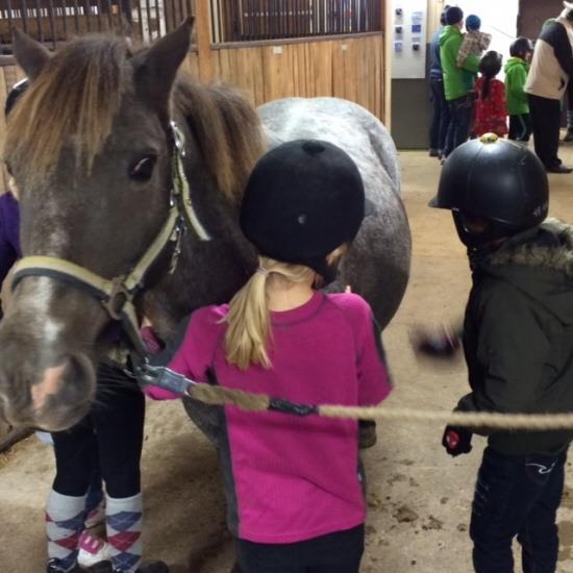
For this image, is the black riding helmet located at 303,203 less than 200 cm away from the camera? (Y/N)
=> Y
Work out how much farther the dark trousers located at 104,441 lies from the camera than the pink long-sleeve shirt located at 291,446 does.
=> 43 cm
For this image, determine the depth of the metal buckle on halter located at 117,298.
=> 171 cm
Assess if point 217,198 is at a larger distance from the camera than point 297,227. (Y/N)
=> Y
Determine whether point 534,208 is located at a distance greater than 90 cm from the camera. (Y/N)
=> Y
